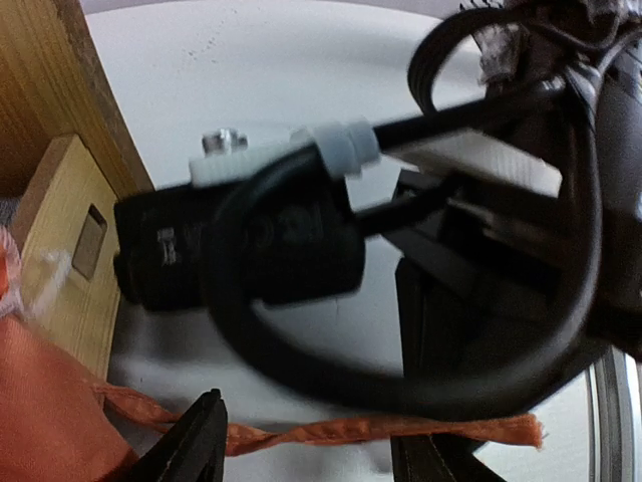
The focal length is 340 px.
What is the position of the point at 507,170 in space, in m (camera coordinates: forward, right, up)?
(0.062, 0.040, 0.013)

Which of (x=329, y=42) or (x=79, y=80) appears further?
(x=329, y=42)

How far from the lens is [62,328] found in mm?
74

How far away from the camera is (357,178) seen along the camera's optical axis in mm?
204

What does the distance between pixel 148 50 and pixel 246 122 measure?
0.175m

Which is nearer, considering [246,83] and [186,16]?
[246,83]

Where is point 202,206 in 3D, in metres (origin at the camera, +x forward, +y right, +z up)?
(0.057, -0.019, 0.005)

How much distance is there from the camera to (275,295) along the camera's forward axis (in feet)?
0.208

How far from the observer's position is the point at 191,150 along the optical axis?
0.702 ft

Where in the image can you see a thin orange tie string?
(401, 430)

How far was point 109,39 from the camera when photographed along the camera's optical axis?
313 millimetres

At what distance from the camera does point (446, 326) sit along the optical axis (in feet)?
0.260

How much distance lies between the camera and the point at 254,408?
136 mm

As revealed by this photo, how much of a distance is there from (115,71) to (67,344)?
0.300 metres

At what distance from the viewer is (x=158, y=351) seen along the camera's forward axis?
14.6 cm

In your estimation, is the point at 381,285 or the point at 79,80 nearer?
the point at 79,80

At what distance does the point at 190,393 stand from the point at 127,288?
9.9 cm

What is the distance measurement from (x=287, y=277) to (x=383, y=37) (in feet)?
1.098
